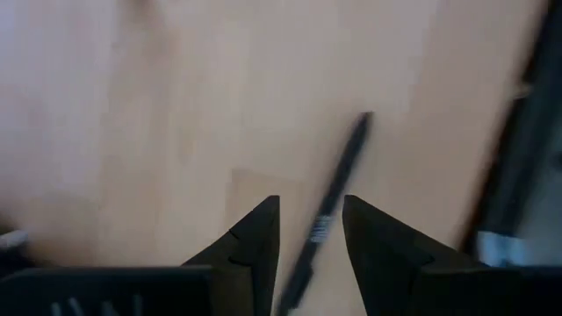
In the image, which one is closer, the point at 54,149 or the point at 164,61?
the point at 164,61

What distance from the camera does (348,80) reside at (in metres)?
0.162

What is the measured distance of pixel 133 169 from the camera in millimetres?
194

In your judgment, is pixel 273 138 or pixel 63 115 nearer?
pixel 273 138

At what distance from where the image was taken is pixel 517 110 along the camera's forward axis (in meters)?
0.151

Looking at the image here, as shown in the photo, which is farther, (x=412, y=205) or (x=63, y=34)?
(x=63, y=34)

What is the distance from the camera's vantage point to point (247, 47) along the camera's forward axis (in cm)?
16.9

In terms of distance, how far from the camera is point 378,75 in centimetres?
15.9

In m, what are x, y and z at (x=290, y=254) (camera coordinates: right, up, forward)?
(0.004, -0.060, 0.184)

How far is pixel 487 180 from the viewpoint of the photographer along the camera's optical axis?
158mm

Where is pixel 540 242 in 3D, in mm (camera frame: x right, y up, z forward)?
(142, -45, 155)

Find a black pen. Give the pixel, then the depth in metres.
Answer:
[338,179], 0.171 metres

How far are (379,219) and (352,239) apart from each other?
0.038 feet

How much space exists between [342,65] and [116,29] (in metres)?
0.146

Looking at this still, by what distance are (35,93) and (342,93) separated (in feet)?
0.697

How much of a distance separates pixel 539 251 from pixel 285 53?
18.0cm

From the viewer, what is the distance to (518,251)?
0.156m

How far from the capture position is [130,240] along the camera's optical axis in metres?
0.203
